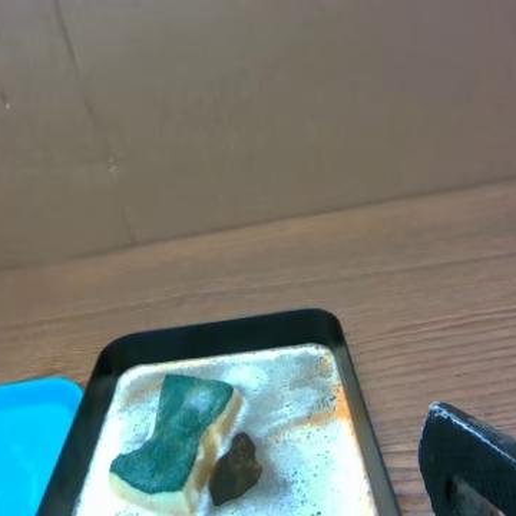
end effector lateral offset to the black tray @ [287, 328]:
Right: 0.071 m.
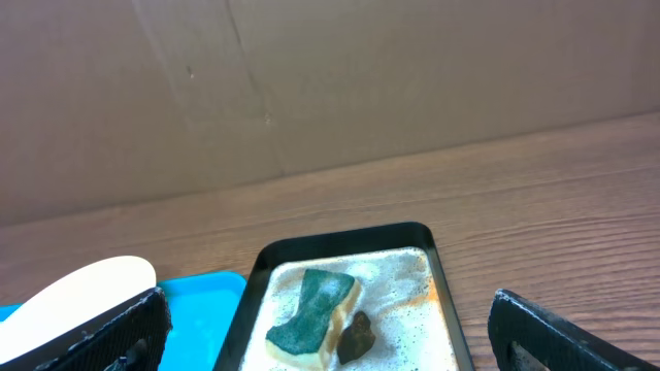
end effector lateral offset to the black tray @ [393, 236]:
Right: 0.071 m.
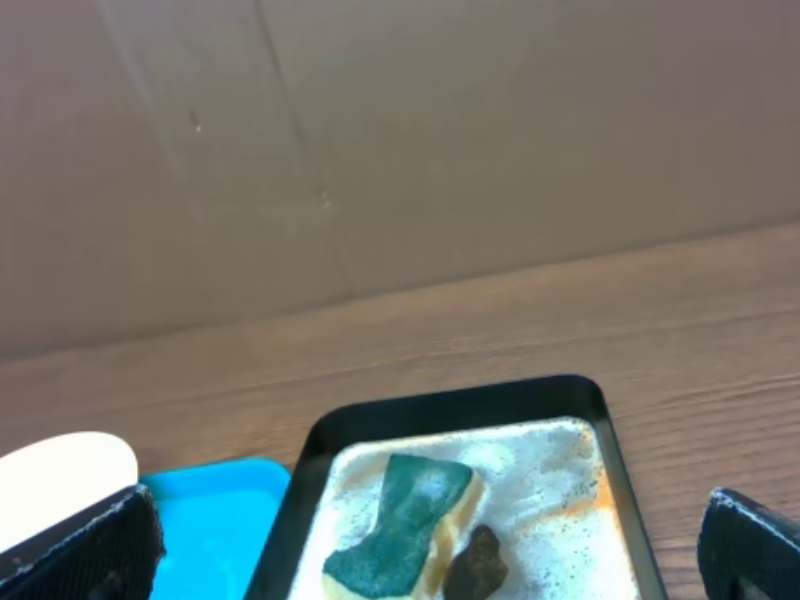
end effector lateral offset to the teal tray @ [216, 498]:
Left: 0.146 m.
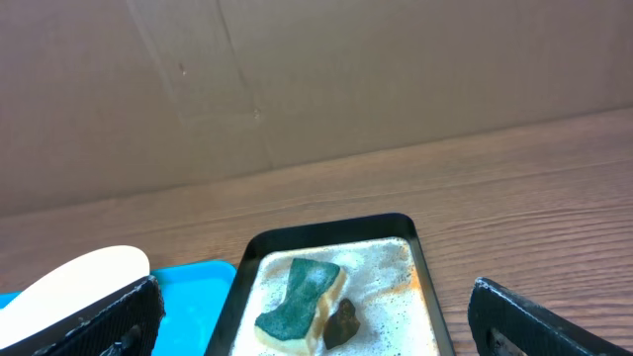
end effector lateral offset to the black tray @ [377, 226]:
Right: 0.071 m.
